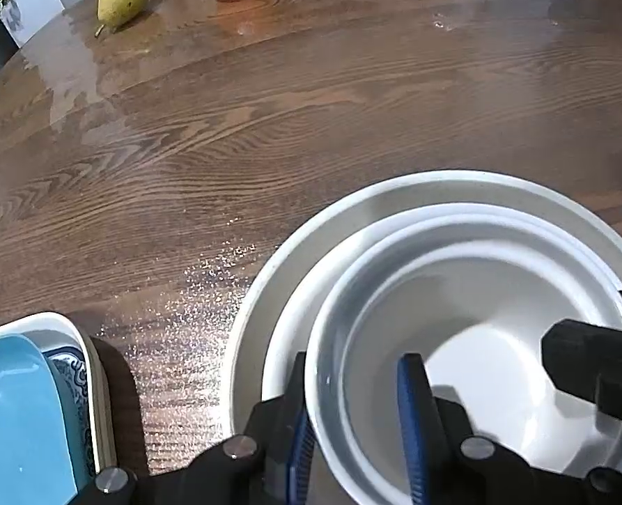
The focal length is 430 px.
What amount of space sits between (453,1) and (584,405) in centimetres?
31.8

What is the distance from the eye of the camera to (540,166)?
19.9cm

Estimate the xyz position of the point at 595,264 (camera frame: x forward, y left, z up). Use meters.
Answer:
(0.094, -0.074, -0.003)

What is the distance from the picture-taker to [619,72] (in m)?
0.22

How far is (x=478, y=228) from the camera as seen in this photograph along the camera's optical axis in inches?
4.36

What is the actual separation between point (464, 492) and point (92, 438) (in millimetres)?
149

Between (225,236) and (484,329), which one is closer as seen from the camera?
(484,329)

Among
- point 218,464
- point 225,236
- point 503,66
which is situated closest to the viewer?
point 218,464

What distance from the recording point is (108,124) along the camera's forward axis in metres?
0.29

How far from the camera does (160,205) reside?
237 mm

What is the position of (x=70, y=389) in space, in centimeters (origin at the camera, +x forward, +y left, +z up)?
(18.0, 12.1, -6.6)

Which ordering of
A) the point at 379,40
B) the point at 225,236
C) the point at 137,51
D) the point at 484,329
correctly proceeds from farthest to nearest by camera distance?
the point at 137,51 > the point at 379,40 > the point at 225,236 > the point at 484,329

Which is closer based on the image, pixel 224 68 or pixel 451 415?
pixel 451 415

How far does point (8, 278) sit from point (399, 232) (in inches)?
10.59

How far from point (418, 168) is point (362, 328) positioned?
0.406 ft

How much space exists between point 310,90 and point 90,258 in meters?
0.17

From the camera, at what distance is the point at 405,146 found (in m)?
0.22

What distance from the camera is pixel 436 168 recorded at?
211 mm

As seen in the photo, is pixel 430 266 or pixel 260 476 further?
pixel 430 266

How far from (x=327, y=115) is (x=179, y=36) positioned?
0.20 m

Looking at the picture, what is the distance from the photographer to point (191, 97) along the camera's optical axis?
28.4cm

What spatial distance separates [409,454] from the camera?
0.08m

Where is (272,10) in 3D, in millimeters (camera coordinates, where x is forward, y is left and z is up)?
(328, 39, 209)
